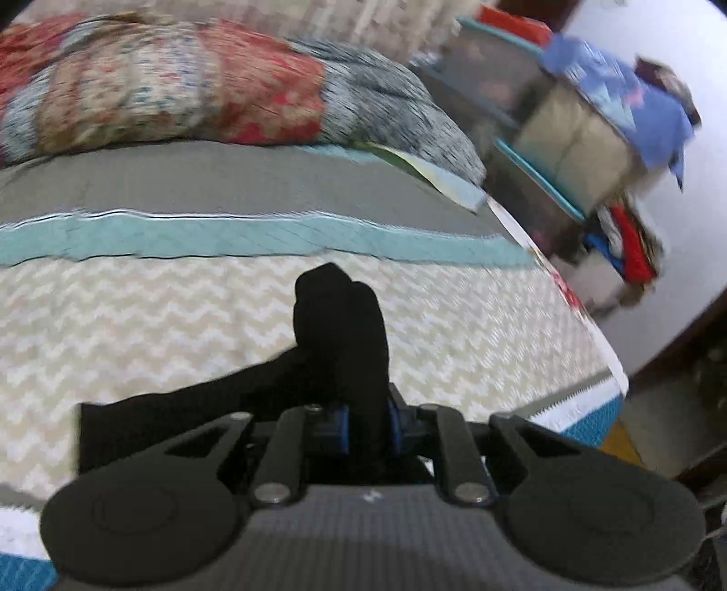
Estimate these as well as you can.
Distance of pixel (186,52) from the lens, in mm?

About 431 mm

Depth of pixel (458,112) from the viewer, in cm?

About 103.9 cm

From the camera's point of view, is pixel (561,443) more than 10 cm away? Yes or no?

No

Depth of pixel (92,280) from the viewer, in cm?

About 27.4 cm

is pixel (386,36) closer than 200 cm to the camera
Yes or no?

Yes

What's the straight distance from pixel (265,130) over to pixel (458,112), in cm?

About 80.0 cm

